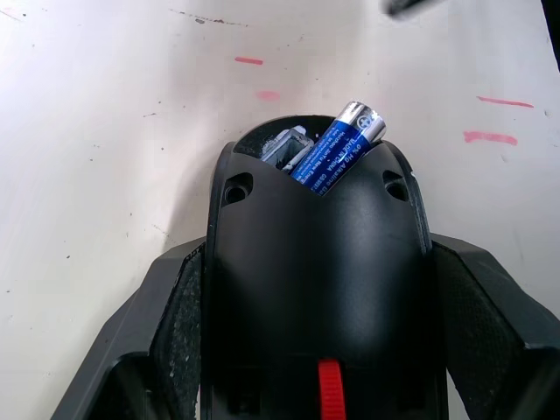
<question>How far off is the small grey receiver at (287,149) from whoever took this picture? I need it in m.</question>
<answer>roughly 0.098 m</answer>
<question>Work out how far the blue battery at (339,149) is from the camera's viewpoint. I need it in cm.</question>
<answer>roughly 9.0 cm</answer>
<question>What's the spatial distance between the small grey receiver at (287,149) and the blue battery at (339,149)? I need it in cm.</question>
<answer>roughly 1.6 cm</answer>
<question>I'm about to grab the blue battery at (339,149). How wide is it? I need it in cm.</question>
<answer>roughly 1.1 cm</answer>
